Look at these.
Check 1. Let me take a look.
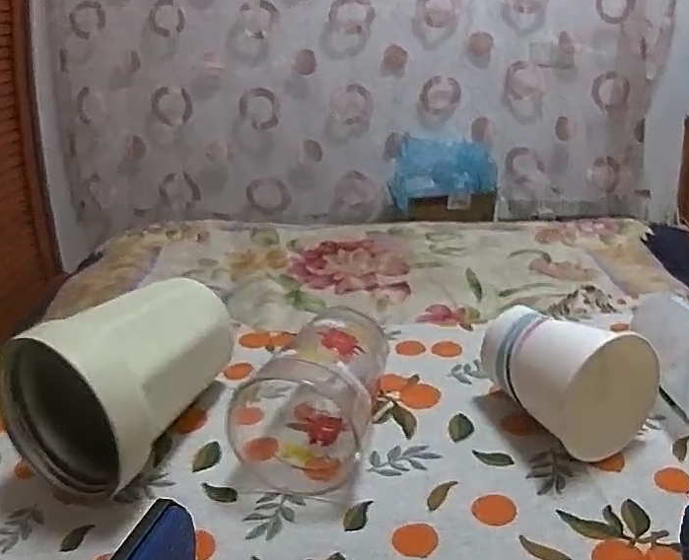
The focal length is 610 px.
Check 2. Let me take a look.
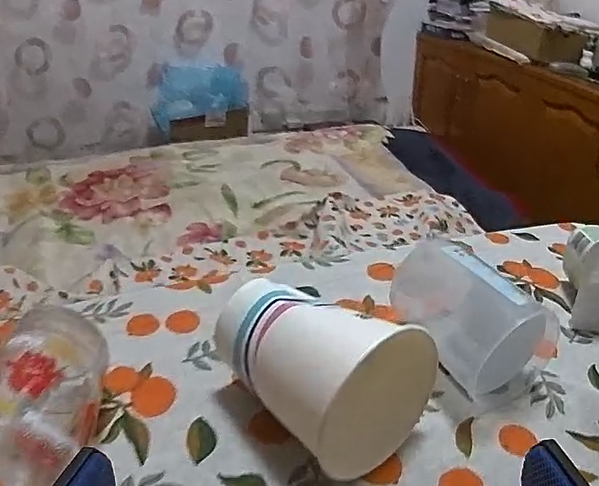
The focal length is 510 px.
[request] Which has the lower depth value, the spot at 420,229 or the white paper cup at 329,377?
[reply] the white paper cup at 329,377
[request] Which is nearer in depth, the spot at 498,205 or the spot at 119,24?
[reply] the spot at 498,205
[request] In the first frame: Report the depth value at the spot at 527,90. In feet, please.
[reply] 6.8 feet
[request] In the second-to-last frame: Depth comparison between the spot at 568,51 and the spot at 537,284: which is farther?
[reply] the spot at 568,51
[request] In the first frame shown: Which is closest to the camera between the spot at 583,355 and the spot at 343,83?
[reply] the spot at 583,355
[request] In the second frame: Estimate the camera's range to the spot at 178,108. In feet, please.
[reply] 6.2 feet
